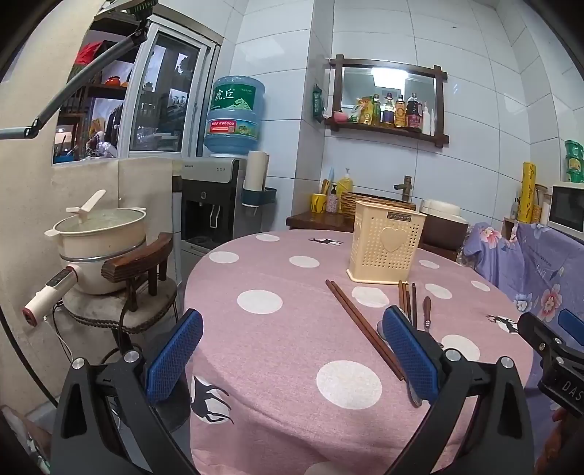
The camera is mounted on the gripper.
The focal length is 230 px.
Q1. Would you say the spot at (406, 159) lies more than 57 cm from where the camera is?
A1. yes

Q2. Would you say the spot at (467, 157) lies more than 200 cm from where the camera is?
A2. no

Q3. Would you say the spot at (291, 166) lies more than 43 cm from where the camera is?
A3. yes

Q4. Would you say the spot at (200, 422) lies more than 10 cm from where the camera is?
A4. yes

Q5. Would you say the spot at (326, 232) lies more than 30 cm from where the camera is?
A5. yes

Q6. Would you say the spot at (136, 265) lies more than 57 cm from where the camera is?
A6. no

